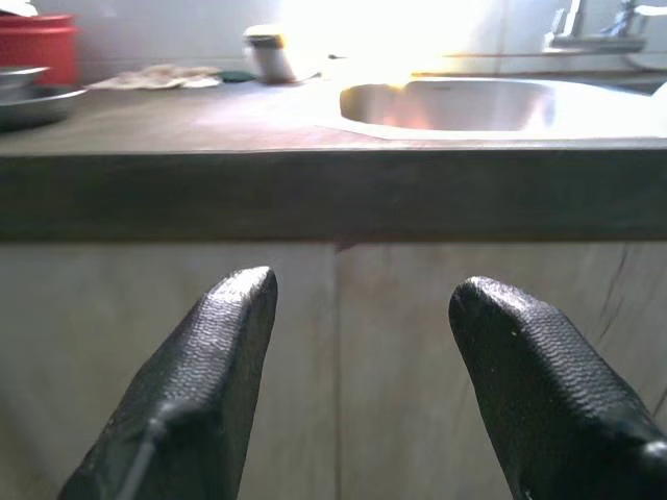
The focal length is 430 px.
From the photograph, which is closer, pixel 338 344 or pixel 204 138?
pixel 204 138

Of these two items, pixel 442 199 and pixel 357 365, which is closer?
pixel 442 199

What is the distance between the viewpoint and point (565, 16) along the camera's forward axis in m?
0.819

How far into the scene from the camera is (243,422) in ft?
0.232

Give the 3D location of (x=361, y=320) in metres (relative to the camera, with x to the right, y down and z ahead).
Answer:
(0.024, 0.076, 0.462)

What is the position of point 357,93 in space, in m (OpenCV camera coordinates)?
(0.034, -0.282, 0.756)

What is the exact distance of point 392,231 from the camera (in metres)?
0.381

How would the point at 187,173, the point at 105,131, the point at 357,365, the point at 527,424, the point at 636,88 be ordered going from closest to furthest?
the point at 527,424 < the point at 187,173 < the point at 105,131 < the point at 357,365 < the point at 636,88

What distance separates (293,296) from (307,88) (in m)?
0.396

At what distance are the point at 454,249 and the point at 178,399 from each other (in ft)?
1.251

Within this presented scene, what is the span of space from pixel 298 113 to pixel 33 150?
0.260m

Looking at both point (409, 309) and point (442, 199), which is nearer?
point (442, 199)

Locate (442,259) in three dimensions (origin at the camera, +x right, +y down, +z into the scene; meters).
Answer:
(0.103, 0.009, 0.420)

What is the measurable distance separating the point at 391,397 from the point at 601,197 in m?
0.323

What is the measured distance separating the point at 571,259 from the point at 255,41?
612mm

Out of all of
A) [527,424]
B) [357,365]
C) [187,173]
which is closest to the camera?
[527,424]

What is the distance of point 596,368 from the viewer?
64 millimetres

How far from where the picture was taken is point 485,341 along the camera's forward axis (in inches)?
3.42

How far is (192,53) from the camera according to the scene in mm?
852

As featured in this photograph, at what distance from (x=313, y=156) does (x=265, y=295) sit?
0.893 ft

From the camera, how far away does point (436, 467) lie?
1.964ft

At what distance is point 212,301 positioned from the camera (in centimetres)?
7.7

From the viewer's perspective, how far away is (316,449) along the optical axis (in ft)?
1.900
